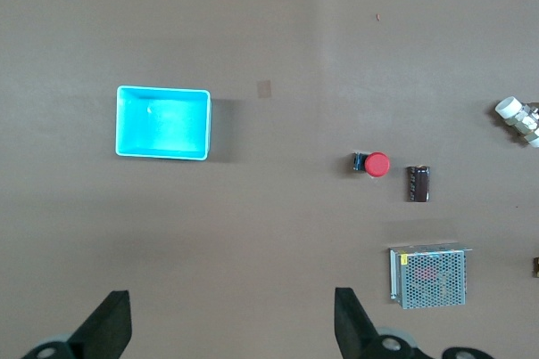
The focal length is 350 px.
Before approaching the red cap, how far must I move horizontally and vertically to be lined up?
7.7 inches to the right, 1.4 inches up
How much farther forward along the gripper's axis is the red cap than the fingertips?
Approx. 14.7 inches
